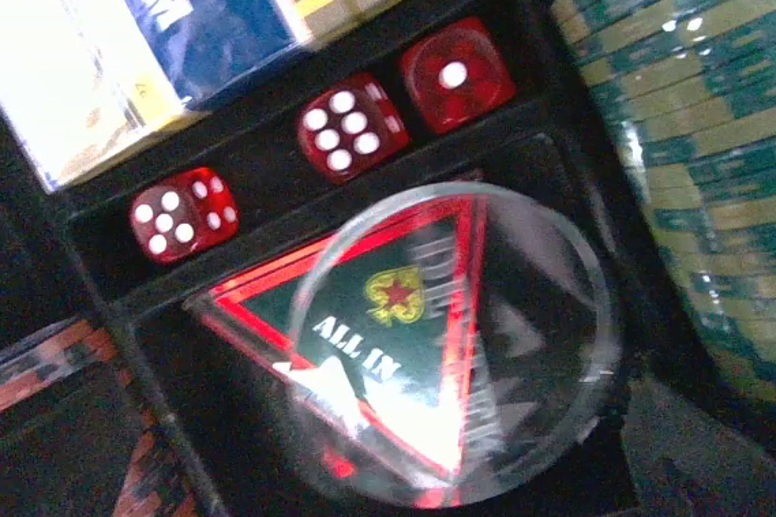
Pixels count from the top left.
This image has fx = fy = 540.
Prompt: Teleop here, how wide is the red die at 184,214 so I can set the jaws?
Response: Approximately 21 mm.

